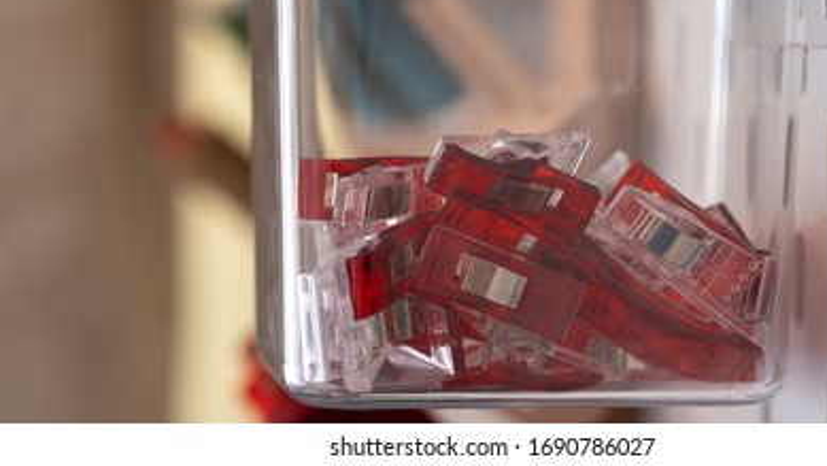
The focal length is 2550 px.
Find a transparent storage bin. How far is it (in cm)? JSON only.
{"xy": [553, 75], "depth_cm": 39.9}
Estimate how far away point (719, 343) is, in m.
0.39
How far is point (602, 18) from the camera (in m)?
0.40
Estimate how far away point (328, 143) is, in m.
0.39
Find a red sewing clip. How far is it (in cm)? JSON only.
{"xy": [566, 296], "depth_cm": 37.3}
